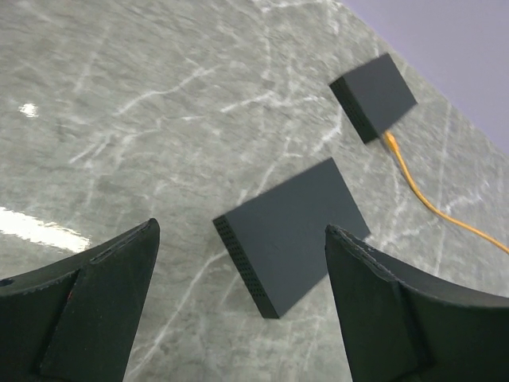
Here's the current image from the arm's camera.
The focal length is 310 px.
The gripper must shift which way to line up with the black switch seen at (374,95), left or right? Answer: right
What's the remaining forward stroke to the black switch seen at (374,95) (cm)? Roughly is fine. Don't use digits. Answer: thirty-one centimetres
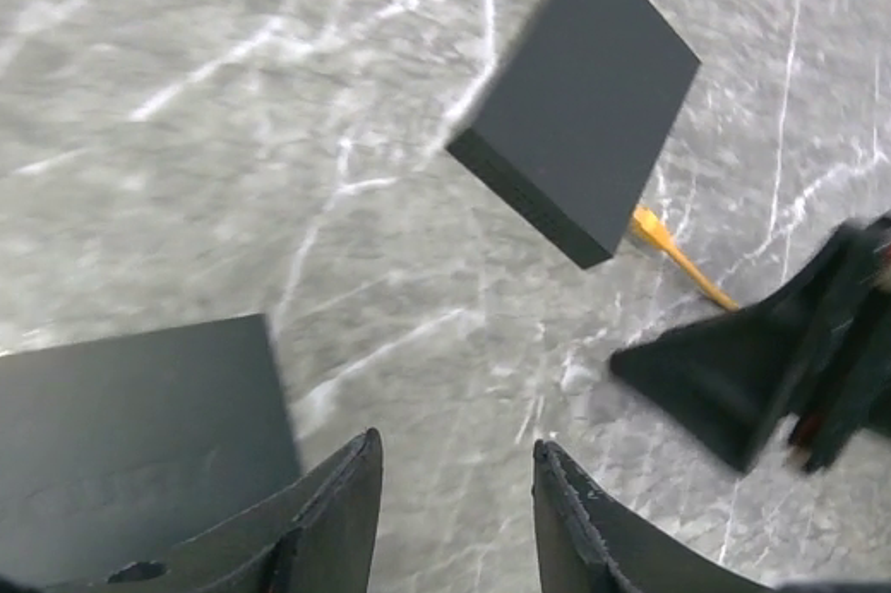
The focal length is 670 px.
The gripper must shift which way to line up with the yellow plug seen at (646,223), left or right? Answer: right
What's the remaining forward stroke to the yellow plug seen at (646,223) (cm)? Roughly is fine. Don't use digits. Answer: twenty-two centimetres
